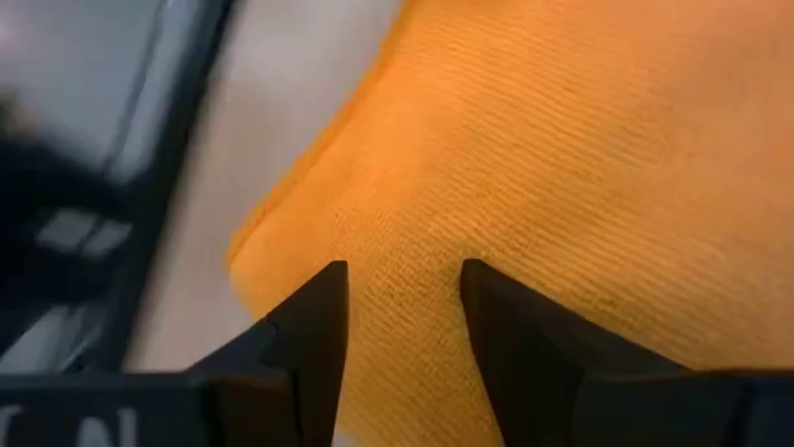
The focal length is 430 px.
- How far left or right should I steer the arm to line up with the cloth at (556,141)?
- Something like 3.2 centimetres right.
